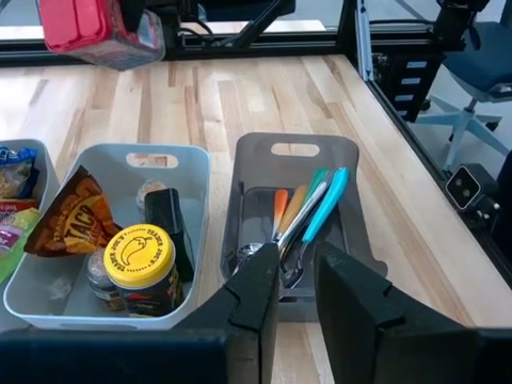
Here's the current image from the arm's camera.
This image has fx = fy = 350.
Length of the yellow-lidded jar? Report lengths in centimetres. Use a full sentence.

Tip to tip, the yellow-lidded jar measures about 7.3cm.

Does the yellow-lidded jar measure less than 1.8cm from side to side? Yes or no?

No

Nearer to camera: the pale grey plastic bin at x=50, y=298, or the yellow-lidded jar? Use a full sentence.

Checking the pale grey plastic bin at x=50, y=298 against the yellow-lidded jar, the one with less depth is the yellow-lidded jar.

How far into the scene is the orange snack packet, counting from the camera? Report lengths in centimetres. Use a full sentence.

The picture puts the orange snack packet at a depth of 29.3cm.

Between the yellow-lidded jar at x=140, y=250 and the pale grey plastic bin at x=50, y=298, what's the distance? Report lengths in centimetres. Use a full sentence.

The Euclidean distance from the yellow-lidded jar at x=140, y=250 to the pale grey plastic bin at x=50, y=298 measures 11.6cm.

